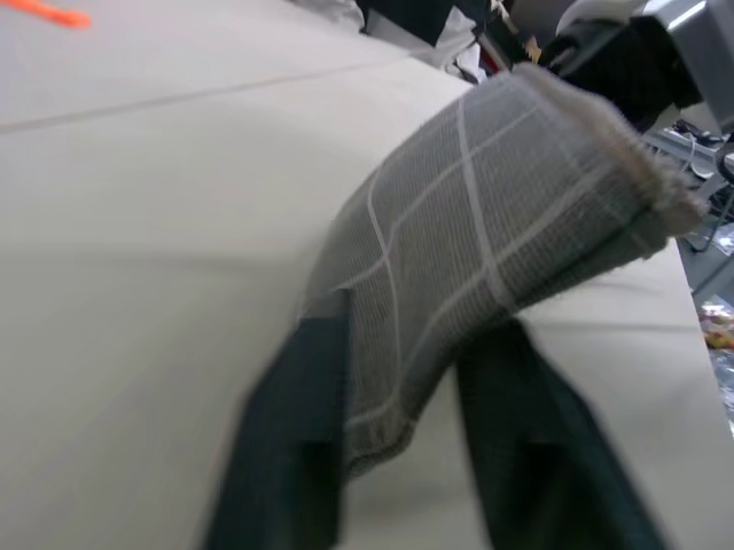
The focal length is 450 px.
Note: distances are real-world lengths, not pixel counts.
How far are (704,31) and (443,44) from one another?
0.898 meters

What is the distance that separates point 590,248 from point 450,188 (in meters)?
0.036

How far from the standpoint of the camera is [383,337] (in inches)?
3.70

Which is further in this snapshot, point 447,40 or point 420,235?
point 447,40

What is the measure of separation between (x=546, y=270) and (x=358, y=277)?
6.0 cm

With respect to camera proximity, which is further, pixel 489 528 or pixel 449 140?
pixel 449 140

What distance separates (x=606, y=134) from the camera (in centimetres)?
6.6

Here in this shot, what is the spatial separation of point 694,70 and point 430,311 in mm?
171

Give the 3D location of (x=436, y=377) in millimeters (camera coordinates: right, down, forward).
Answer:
(11, 17, 75)

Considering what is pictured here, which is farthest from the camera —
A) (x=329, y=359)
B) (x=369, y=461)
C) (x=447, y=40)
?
(x=447, y=40)

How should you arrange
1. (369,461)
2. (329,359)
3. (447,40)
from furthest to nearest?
(447,40) > (369,461) > (329,359)

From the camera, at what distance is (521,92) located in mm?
91

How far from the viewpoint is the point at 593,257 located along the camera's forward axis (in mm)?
64

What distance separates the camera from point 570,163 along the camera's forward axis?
2.65 inches

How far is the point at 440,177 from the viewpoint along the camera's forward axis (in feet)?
0.325

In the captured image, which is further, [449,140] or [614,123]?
[449,140]

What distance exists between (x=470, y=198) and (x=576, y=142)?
0.021 meters

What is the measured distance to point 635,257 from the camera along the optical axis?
0.212 ft

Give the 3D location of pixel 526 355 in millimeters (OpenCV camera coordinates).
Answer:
(24, 12, 68)

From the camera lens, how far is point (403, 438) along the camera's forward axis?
0.083 meters

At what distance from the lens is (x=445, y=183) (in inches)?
3.77

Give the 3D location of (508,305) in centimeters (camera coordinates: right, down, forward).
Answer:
(2.1, 0.4, 6.8)
